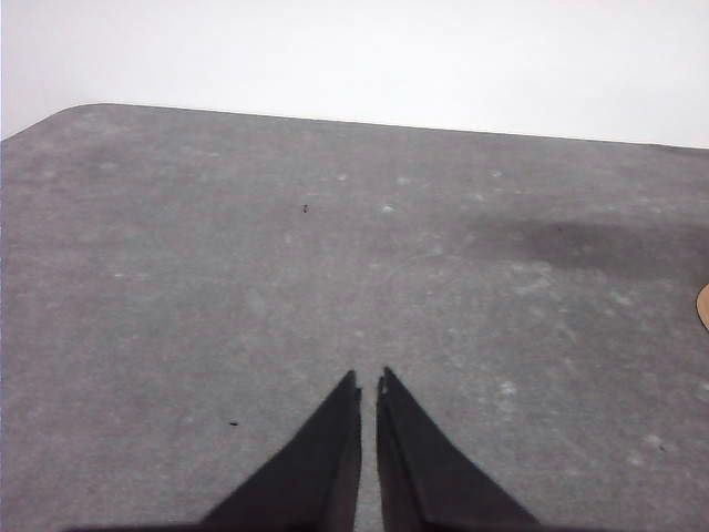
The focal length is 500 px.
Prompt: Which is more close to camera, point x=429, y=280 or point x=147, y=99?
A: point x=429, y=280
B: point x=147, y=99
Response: A

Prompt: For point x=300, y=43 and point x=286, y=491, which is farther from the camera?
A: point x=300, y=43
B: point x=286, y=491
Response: A

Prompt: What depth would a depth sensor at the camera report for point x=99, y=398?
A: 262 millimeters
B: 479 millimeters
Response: A

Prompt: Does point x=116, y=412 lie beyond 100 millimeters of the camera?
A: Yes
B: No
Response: A

